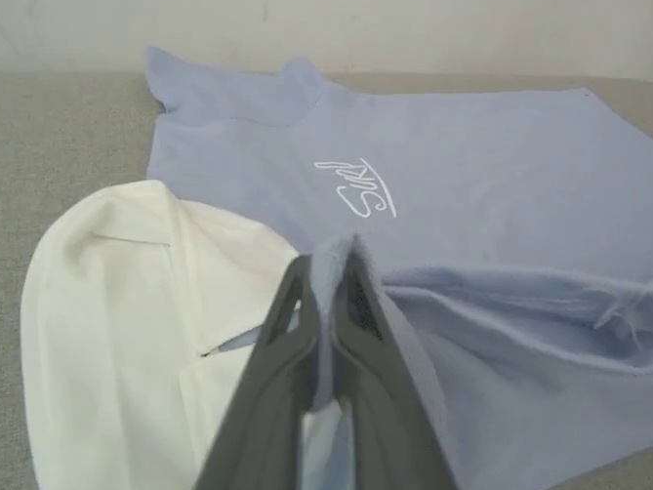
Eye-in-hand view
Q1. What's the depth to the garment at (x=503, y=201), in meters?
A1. It's 0.33 m away.

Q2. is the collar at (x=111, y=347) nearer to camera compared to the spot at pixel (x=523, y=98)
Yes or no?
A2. Yes

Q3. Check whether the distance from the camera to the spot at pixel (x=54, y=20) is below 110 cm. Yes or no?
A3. Yes

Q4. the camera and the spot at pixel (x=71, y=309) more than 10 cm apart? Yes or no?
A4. Yes

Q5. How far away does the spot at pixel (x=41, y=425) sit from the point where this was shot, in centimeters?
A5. I'd say 20 cm.

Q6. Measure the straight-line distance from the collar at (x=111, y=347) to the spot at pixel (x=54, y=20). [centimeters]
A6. The distance is about 41 cm.

